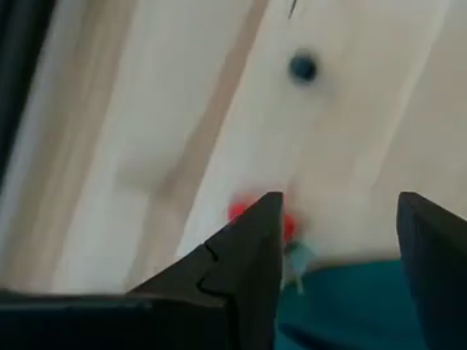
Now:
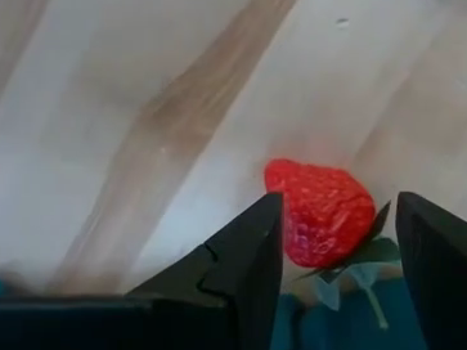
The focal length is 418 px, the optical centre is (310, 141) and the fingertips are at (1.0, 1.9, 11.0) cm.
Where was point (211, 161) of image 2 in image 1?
[198, 213]
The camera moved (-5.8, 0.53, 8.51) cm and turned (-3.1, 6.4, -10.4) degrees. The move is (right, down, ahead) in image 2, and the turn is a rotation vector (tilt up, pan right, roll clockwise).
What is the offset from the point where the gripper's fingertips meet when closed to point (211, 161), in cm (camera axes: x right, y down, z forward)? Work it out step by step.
Match in image 1: (198, 213)
Lens distortion: small
Without the rotation = (198, 213) rotated by (3.1, -6.4, 10.4) degrees = (138, 166)
Disparity in x = 138 - 211 = -73 px
Pixels from centre = 138 - 310 = -172 px
Depth = (focal length × move right - pixels from centre × move ahead) / disparity = (418 × (-5.8) - (-172) × 8.51) / (-73) = (-2424.4 - (-1463.72)) / (-73) = -960.68 / (-73) = 13.2 cm
Right of the camera = (x - centre x) × depth / focal length = (211 - 310) × 13.2 / 418 = -3.1 cm
Down from the camera = (y - centre y) × depth / focal length = (161 - 141) × 13.2 / 418 = 0.6 cm
From the fingertips = (right, down, depth) - fingertips = (-3.1, 0.6, 13.2) - (1.0, 1.9, 11.0) = (-4.1, -1.3, 2.2) cm
Between the fingers? no
